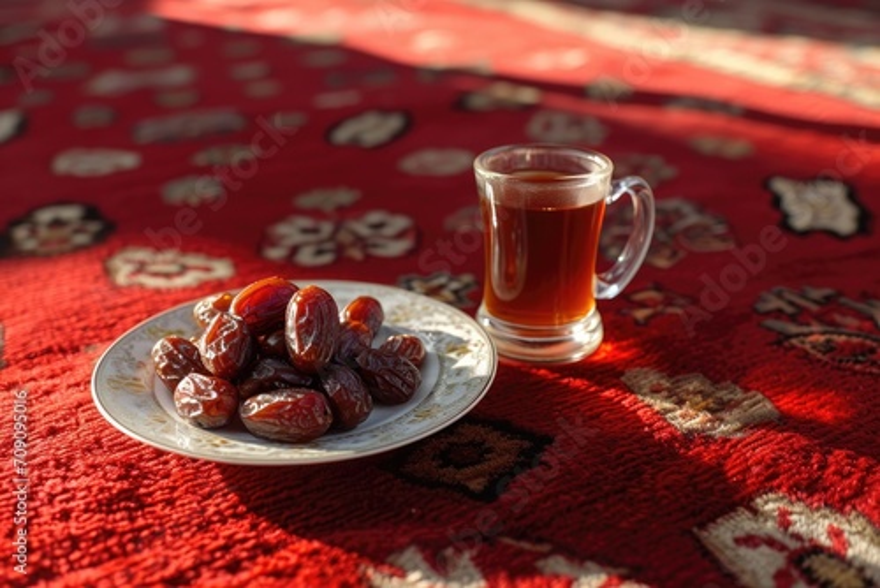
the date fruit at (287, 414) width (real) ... 21 mm
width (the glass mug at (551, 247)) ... 79 mm
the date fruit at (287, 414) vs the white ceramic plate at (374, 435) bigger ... the white ceramic plate
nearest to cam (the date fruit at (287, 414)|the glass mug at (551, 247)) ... the date fruit
